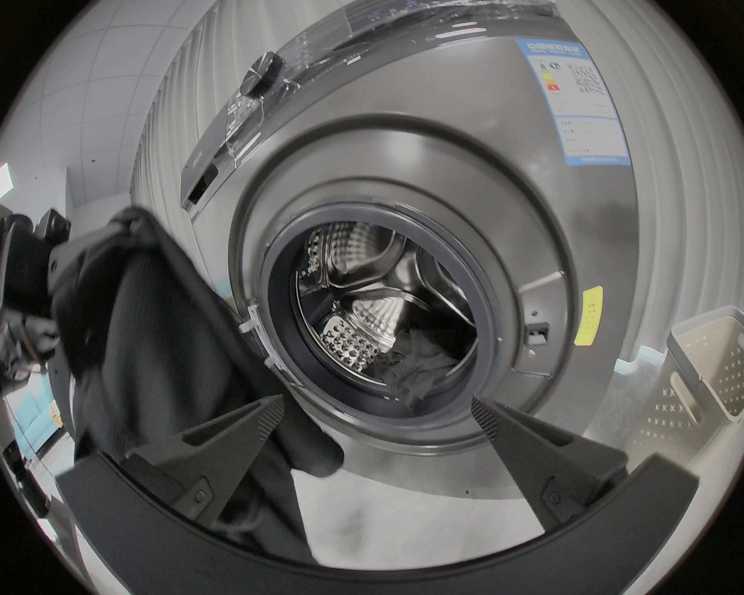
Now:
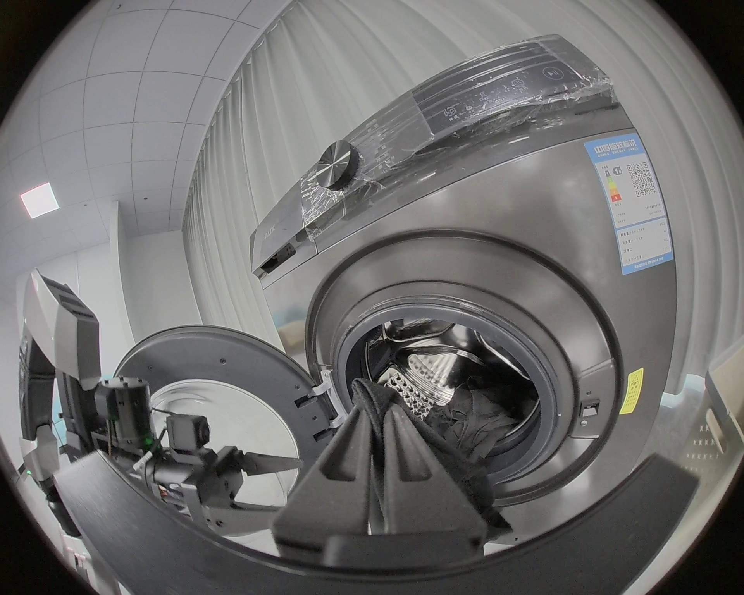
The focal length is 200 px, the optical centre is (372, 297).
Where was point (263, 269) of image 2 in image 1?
[190, 200]
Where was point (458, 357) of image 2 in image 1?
[404, 302]
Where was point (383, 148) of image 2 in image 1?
[305, 52]
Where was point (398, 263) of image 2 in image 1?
[312, 164]
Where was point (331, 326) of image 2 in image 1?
[252, 251]
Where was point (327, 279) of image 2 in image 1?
[245, 195]
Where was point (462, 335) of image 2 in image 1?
[406, 277]
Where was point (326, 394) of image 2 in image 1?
[254, 332]
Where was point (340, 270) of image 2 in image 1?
[257, 182]
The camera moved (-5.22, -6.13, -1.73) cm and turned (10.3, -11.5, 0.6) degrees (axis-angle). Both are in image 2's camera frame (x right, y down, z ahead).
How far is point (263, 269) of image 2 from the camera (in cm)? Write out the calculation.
In image 1: (190, 200)
Lens distortion: too large to triangulate
Depth ≈ 36.8 cm
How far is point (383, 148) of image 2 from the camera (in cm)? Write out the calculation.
In image 1: (305, 52)
Lens distortion: too large to triangulate
Depth ≈ 17.8 cm
